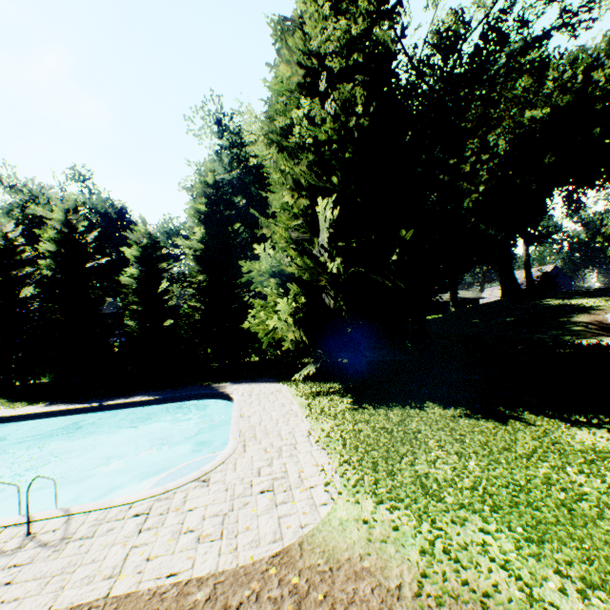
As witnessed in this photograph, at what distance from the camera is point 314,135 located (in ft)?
51.3

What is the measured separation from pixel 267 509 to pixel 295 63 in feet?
61.1

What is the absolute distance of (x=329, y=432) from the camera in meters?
9.52

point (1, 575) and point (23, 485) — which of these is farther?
point (23, 485)

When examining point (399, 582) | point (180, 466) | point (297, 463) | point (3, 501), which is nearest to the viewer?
point (399, 582)

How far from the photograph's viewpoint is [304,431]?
983cm

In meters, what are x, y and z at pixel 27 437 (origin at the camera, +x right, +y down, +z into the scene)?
(-13.41, 6.37, 14.73)

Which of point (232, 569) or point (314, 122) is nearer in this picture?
point (232, 569)

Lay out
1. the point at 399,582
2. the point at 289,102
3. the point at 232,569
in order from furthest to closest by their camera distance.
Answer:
the point at 289,102, the point at 232,569, the point at 399,582

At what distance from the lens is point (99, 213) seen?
39.1 metres

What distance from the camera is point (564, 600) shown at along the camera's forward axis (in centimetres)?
374

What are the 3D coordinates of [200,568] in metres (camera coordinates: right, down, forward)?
(-1.59, 4.02, 4.65)

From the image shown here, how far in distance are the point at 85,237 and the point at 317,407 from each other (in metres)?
22.2

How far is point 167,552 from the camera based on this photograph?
5.03 meters

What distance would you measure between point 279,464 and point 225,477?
1.34 metres

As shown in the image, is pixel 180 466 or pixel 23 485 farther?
pixel 23 485

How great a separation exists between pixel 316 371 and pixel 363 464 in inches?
494

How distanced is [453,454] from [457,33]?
1491 cm

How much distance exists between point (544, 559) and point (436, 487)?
205cm

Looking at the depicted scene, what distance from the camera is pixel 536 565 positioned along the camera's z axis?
4.27 meters

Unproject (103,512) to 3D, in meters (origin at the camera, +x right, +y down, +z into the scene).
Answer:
(-4.15, 4.26, 6.27)

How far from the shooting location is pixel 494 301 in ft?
121

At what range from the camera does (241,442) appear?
9297mm
